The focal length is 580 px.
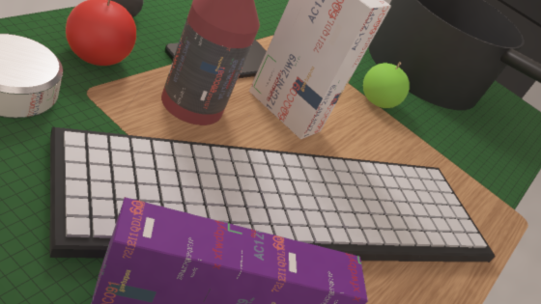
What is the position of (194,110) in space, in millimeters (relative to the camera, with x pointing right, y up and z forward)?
(-76, 42, 582)

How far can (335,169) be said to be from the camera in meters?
0.60

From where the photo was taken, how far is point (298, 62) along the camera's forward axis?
0.62 meters

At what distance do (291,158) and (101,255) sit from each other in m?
0.22

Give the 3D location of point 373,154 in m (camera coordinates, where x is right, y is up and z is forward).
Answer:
(0.121, -0.003, 0.679)

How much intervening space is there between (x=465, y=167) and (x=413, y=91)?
15.0 centimetres

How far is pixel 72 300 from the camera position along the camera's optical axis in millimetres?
402

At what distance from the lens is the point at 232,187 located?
0.52 meters

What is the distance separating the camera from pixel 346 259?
40.6 centimetres

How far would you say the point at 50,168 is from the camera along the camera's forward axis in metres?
0.47

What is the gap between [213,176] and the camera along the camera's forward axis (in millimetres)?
522

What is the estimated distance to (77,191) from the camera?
45.1 cm

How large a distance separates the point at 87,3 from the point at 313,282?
1.215 ft

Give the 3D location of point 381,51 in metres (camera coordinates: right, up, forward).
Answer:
(0.165, 0.150, 0.857)

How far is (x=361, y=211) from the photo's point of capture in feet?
1.85

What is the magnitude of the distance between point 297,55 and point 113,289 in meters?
0.34
